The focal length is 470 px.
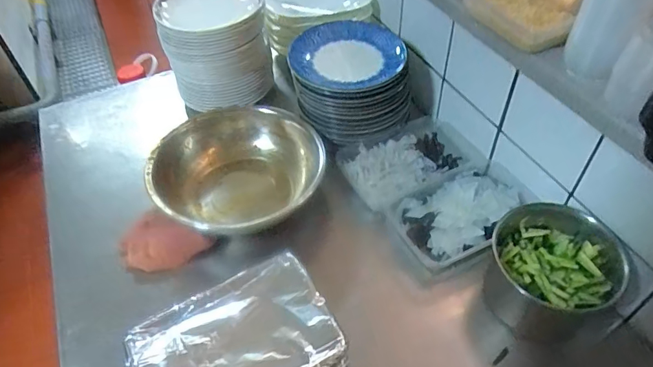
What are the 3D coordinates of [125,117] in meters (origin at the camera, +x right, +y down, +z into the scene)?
(-0.424, -0.139, 0.982)

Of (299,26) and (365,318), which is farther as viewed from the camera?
(299,26)

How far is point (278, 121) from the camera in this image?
836 millimetres

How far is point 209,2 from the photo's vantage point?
892 mm

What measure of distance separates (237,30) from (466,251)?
0.548m

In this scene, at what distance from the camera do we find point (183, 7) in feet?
2.969

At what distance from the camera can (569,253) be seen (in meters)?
0.611

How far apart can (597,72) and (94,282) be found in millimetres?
751

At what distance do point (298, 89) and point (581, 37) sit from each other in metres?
0.455

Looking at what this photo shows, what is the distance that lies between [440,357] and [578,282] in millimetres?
201

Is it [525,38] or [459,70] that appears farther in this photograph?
[459,70]

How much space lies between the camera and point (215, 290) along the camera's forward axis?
62.3 centimetres

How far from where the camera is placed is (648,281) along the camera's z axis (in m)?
0.589

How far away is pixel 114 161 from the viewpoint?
0.867 m

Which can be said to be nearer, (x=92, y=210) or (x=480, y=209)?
(x=480, y=209)

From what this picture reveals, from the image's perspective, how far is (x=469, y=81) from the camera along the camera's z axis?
844 mm

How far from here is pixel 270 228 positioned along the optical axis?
74.9 centimetres

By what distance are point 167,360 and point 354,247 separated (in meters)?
0.295

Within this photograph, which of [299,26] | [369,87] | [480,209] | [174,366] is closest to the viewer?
[174,366]

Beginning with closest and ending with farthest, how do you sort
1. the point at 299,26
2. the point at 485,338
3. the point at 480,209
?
the point at 485,338, the point at 480,209, the point at 299,26

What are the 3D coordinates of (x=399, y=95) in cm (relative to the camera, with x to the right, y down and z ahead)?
(12.6, -15.0, 80.0)

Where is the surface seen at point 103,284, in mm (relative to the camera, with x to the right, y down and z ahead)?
(-341, 154, 713)

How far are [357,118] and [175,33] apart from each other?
1.173 feet
